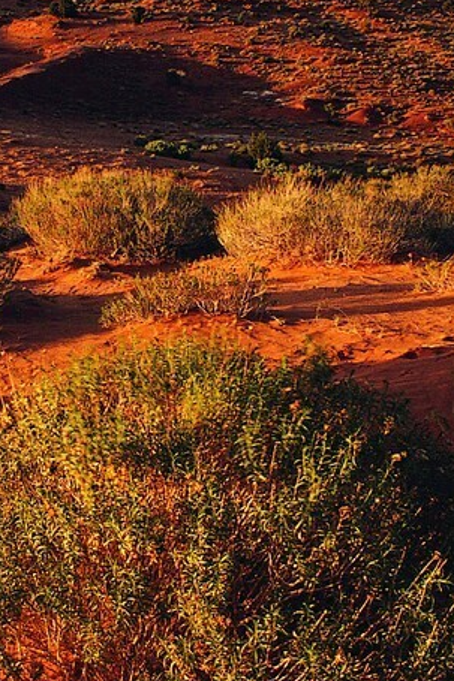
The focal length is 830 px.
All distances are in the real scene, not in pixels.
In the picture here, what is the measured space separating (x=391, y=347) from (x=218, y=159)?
58.5 ft

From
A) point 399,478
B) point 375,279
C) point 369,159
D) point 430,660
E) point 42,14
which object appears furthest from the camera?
point 42,14

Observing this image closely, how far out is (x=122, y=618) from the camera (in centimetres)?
249

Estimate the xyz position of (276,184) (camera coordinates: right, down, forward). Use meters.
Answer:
(1.01, -3.27, 17.38)

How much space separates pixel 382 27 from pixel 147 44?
40.4ft

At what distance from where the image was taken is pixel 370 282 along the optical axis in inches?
392

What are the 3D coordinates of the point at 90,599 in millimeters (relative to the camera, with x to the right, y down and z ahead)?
(-435, 814, 2645)

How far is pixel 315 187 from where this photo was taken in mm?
17974

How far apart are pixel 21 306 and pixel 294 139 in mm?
21607

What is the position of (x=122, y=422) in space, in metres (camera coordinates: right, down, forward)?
(-0.37, 0.28, 2.88)

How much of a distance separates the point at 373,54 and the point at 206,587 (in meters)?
39.5

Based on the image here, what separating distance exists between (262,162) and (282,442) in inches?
809

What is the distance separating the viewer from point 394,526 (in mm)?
3018

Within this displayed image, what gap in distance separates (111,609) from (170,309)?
5.47 m

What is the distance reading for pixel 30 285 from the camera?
1034 cm

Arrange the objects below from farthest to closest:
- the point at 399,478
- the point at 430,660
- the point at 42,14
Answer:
1. the point at 42,14
2. the point at 399,478
3. the point at 430,660

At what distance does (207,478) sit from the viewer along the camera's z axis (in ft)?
9.01

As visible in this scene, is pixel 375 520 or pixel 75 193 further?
pixel 75 193

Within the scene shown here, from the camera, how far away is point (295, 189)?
1222 cm

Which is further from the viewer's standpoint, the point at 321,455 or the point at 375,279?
the point at 375,279

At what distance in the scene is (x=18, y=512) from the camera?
9.17ft

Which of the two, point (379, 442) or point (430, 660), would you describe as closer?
point (430, 660)

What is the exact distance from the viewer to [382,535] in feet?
9.23
